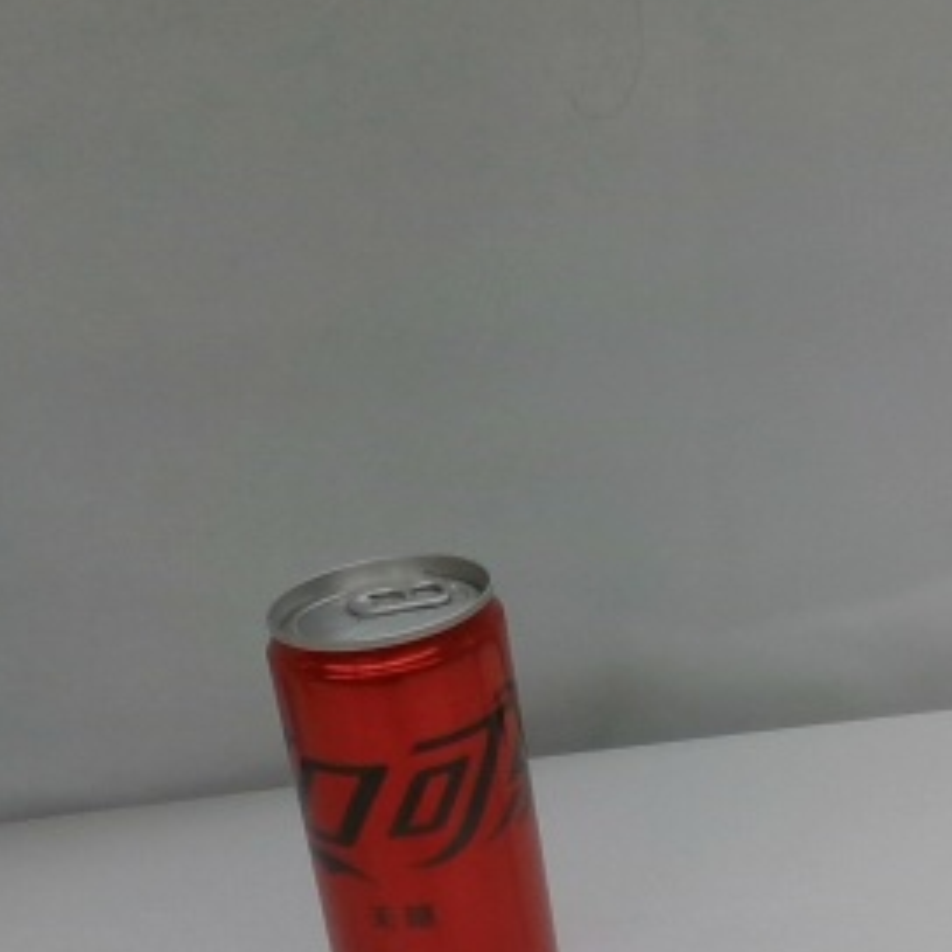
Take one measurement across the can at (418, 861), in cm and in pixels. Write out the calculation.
Physical size ≈ 5.2 cm
Opposite edges: (319, 882), (535, 838)
Size in pixels = √((535 - 319)² + (882 - 838)²) = 220 px
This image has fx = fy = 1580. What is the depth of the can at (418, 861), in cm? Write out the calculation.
Depth = focal length × physical size / size in pixels = 1580 × 5.2 / 220 = 37.3 cm
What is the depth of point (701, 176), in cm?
55.8
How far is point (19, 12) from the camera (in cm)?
52.8
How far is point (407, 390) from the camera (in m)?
0.581
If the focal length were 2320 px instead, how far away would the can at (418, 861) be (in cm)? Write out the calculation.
Depth = focal length × physical size / size in pixels = 2320 × 5.2 / 220 = 54.8 cm
